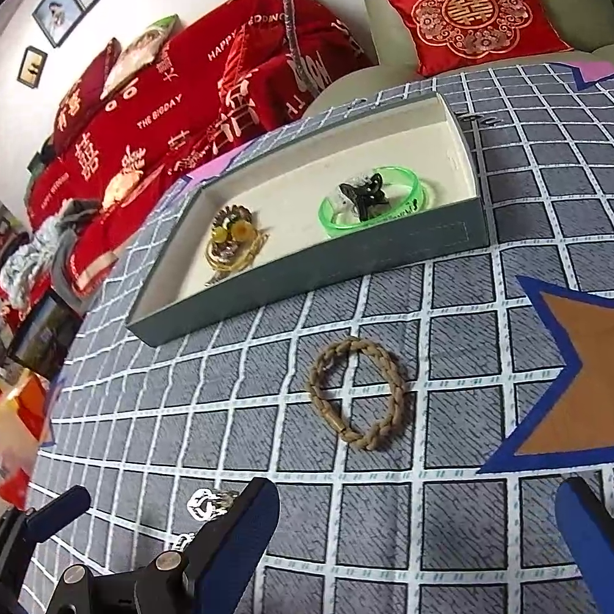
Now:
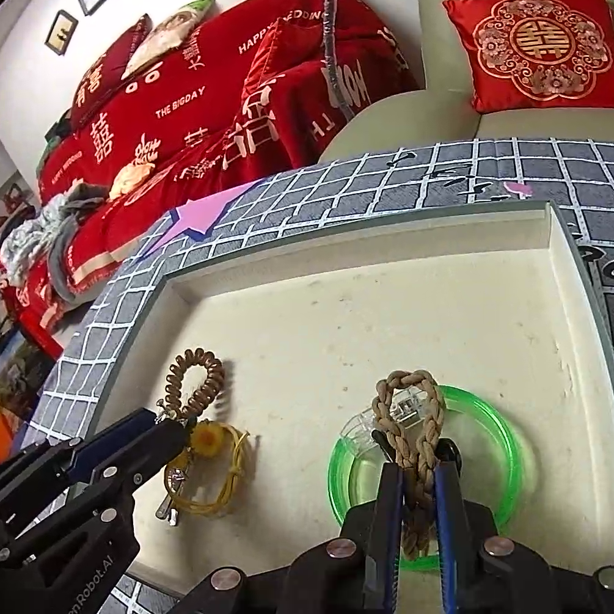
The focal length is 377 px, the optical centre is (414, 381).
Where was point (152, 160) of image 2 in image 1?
[140, 167]
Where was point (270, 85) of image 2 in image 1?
[247, 78]
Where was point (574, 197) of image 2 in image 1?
[469, 98]
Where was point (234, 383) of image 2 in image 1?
[259, 219]
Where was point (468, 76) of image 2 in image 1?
[412, 49]
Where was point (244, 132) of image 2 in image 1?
[229, 121]
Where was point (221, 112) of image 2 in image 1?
[200, 114]
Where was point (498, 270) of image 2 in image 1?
[414, 135]
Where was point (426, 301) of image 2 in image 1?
[373, 155]
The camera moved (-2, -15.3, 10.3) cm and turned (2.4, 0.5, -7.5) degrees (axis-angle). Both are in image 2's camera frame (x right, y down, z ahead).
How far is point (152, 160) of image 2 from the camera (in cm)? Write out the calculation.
Match in image 1: (140, 167)
Lens distortion: too large to triangulate
Depth by eye ≈ 112.3 cm
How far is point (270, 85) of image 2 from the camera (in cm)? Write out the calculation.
Match in image 1: (247, 78)
Lens distortion: too large to triangulate
Depth by eye ≈ 54.0 cm
